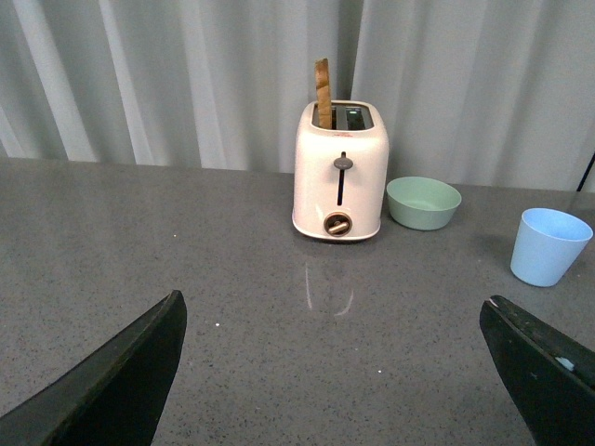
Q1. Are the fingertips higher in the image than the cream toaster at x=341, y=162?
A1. No.

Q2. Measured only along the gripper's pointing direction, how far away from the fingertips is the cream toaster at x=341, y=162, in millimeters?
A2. I'd say 369mm.

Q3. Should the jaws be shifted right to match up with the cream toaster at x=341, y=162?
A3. yes

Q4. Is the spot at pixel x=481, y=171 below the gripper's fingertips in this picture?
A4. No.

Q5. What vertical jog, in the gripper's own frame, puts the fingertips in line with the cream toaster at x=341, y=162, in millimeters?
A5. Move 92mm down.

